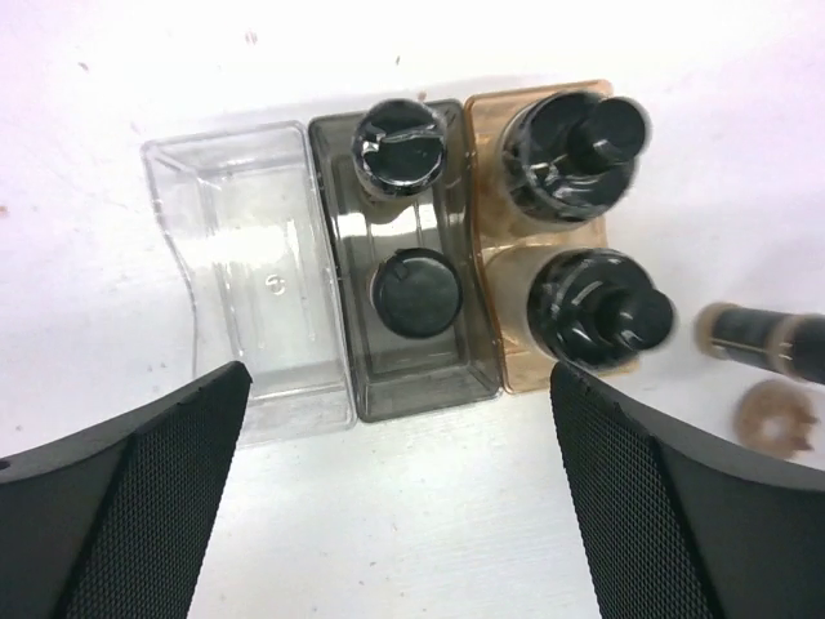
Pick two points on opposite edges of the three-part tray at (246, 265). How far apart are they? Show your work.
Actual size ≈ 25.6 cm
Edges: (189, 294), (603, 233)
Size in pixels = √((603 − 189)² + (294 − 233)²) = 418 px
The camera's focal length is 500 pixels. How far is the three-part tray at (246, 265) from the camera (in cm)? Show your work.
Depth = focal length × actual size ÷ size in pixels = 500 × 25.6 ÷ 418 = 30.6 cm
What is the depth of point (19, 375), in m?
0.30
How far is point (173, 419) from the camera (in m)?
0.10
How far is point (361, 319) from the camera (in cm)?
32.5
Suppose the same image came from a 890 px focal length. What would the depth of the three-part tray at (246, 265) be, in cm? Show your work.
Depth = focal length × actual size ÷ size in pixels = 890 × 25.6 ÷ 418 = 54.5 cm
